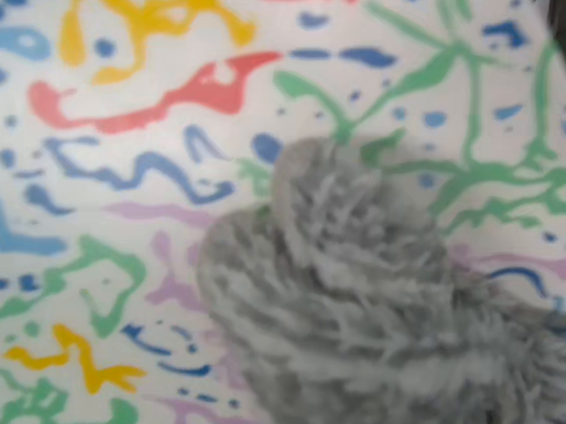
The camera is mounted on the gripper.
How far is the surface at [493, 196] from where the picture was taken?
approx. 0.079 metres
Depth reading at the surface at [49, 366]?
approx. 0.107 metres
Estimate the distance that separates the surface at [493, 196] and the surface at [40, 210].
approx. 0.084 metres
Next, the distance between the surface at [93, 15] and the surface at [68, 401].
approx. 0.072 metres
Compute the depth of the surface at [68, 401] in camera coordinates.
approx. 0.108 metres
